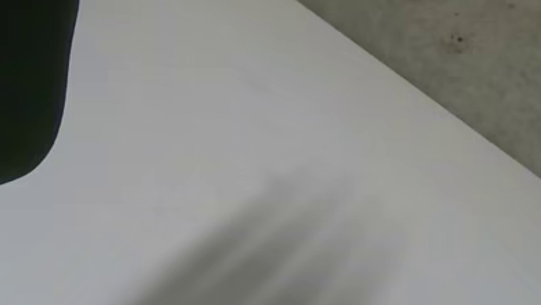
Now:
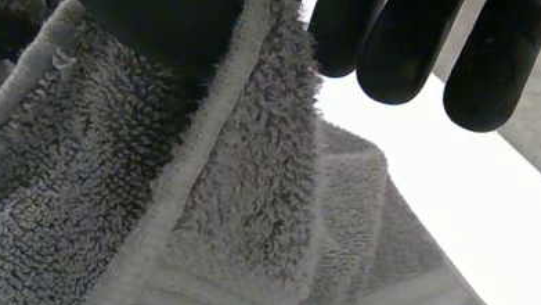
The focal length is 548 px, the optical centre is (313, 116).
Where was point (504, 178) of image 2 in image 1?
[400, 109]
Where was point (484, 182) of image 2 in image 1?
[381, 116]
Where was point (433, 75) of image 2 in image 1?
[317, 16]
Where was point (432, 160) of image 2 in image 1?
[325, 100]
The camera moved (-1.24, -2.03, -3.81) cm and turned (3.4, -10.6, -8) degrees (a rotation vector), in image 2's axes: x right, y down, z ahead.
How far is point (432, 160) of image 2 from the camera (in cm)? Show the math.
Match in image 1: (325, 100)
Lens distortion: small
Without the rotation = (325, 100) rotated by (-3.4, 10.6, 8) degrees = (428, 142)
Disparity in y = 142 - 160 = -18 px
Pixels from centre = 142 - 116 = 26 px
Depth = (focal length × move down - pixels from centre × move ahead) / disparity = (548 × (-2.03) - 26 × (-3.81)) / (-18) = (-1112.44 - (-99.06)) / (-18) = -1013.38 / (-18) = 56.3 cm
